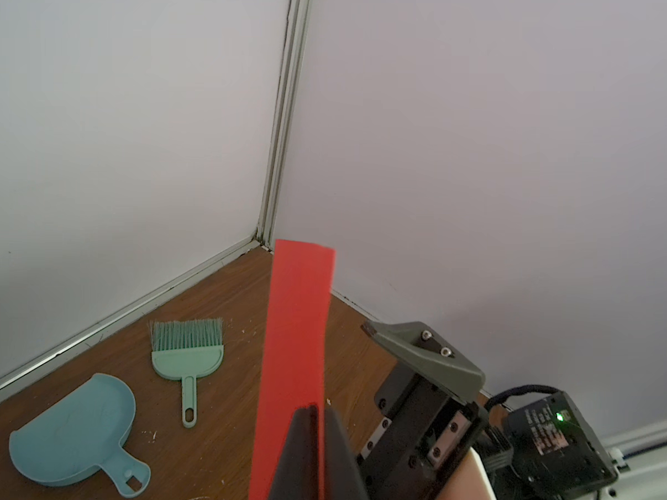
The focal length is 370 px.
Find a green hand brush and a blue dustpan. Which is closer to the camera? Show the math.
Green hand brush: pixel (186, 344), depth ~ 65.9 cm
Blue dustpan: pixel (72, 441), depth ~ 50.7 cm
Comparison: 50.7 < 65.9
Closer to the camera: blue dustpan
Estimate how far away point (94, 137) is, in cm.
52.6
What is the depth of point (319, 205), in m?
0.84
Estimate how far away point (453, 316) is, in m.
0.74
